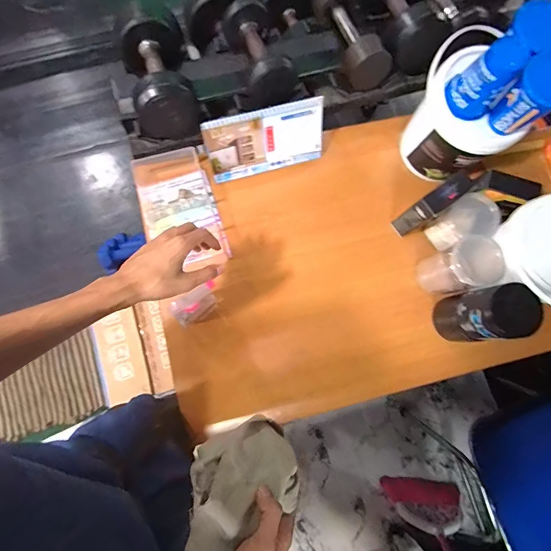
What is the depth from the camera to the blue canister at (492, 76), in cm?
65.0
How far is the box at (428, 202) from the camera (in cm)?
78.8
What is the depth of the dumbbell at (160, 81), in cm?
77.3
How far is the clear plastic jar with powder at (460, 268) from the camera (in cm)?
76.9
